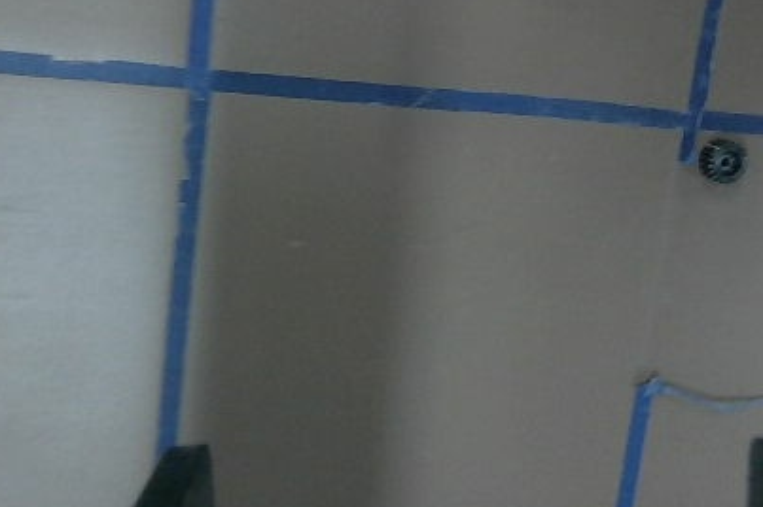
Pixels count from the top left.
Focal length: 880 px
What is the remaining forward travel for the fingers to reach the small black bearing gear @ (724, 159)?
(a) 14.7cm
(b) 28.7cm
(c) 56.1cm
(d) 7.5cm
(b) 28.7cm
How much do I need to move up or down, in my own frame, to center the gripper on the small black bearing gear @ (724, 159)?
Up by 1.8cm.
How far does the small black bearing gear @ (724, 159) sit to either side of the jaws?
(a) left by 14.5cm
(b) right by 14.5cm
(b) right by 14.5cm
